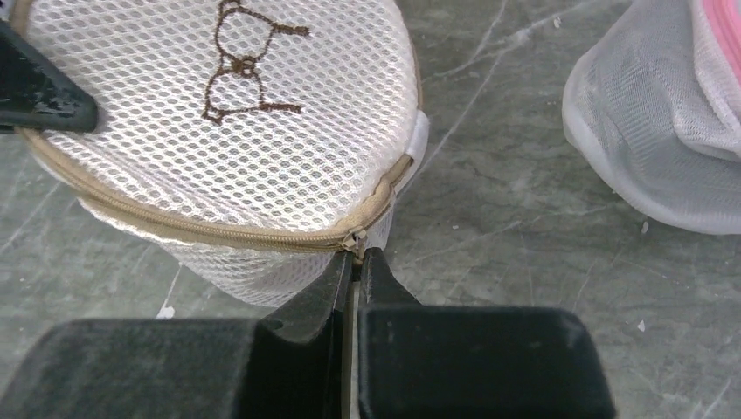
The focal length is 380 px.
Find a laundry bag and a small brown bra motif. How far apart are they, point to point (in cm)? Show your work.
Laundry bag: pixel (245, 161), depth ~ 14.5 cm
Small brown bra motif: pixel (238, 72), depth ~ 15.4 cm
Gap across the image ~ 3.9 cm
Depth gap = 15.4 - 14.5 = 0.9 cm
Straight-line distance = sqrt(gap across the image**2 + depth gap**2) = sqrt(3.9**2 + 0.9**2) = 4.0 cm
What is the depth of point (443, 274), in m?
0.27
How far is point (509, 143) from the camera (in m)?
0.30
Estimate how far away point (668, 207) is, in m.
0.22
